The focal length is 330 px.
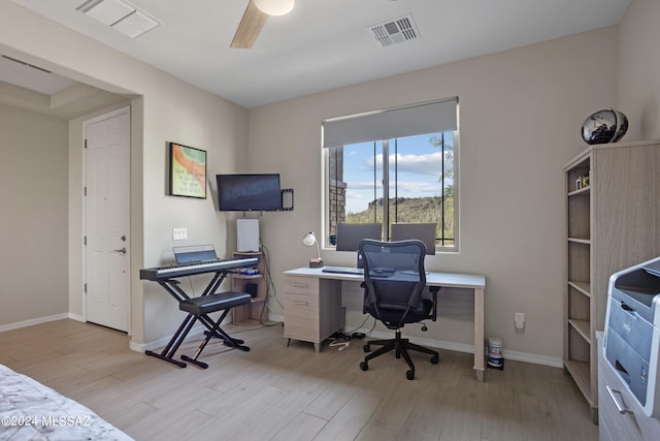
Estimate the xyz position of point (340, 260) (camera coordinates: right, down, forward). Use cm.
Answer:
(12, 45, 369)

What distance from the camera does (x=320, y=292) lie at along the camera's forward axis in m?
3.12

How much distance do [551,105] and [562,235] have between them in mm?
1082

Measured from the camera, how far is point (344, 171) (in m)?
3.85

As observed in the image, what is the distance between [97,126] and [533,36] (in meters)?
4.55

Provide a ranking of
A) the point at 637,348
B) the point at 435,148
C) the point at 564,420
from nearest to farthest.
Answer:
the point at 637,348
the point at 564,420
the point at 435,148

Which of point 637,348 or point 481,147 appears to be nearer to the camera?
point 637,348

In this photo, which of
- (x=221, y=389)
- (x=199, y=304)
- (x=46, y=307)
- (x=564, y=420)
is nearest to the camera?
(x=564, y=420)

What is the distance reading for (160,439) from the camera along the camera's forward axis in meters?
1.82

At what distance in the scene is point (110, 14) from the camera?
239 centimetres

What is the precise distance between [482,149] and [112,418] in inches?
135

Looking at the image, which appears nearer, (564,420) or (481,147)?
(564,420)

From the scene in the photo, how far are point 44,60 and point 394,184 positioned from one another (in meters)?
3.10

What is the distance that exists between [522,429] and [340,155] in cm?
295

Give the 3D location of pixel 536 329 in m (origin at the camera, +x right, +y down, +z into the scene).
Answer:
(1.74, 0.92, 2.79)

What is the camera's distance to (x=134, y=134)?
3.17m

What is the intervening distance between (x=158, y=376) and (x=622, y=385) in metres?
2.85

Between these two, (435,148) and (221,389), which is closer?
(221,389)

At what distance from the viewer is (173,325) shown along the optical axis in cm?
341

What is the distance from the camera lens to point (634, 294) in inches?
49.8

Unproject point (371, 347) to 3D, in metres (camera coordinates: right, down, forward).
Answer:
(0.40, 1.23, 3.21)

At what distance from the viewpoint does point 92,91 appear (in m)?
3.45

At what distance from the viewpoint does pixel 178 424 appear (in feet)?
6.41
